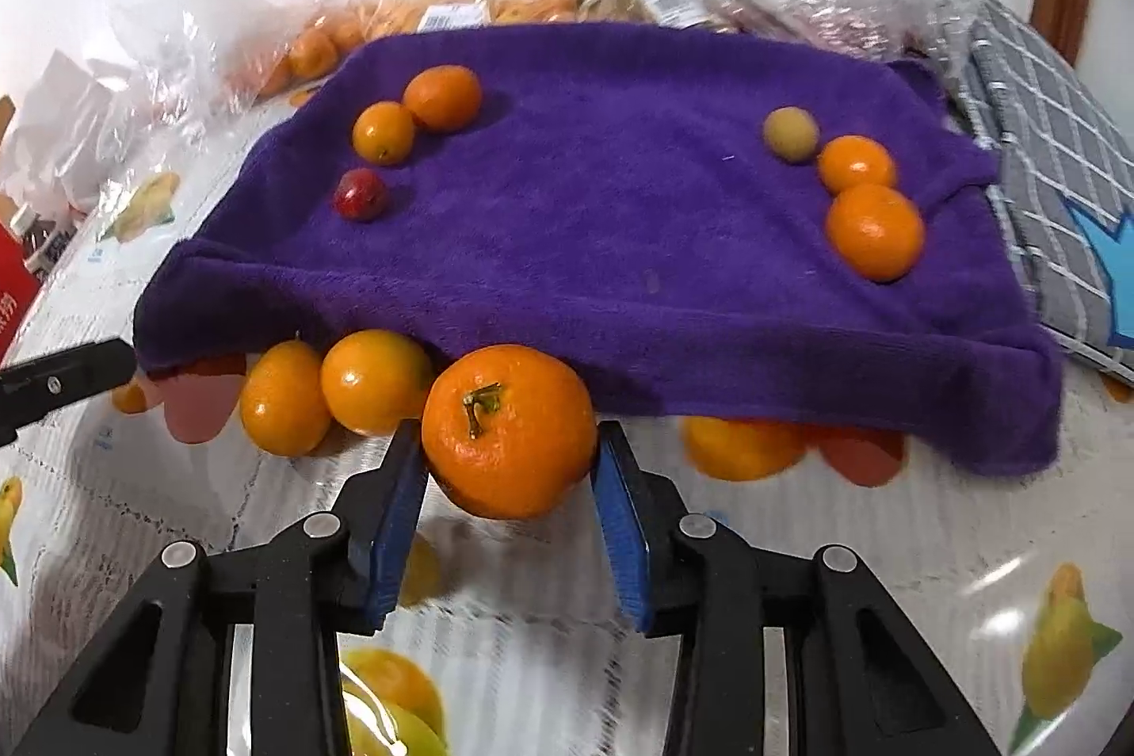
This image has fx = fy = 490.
Would the camera flash's light be weaker by the time it reached the tangerine at column 849, row 161 than at the large orange at column 506, row 421?
Answer:
Yes
Suppose the picture is mirrored top-to-bottom. Is the large orange at column 506, row 421 then to the left or right of the tangerine at column 849, row 161?
Answer:
Left
From the camera's view, which of left or right makes the statement 'the tangerine at column 849, row 161 lies to the ___ of the large orange at column 506, row 421' true?
Answer:
Right
Pulled directly away from the camera, would the large orange at column 506, row 421 lead the way ahead of the tangerine at column 849, row 161?
Answer:
No
Suppose the image is rotated 180 degrees. Which of the tangerine at column 849, row 161 or the large orange at column 506, row 421 would end up nearer the top edge?
Answer:
The large orange
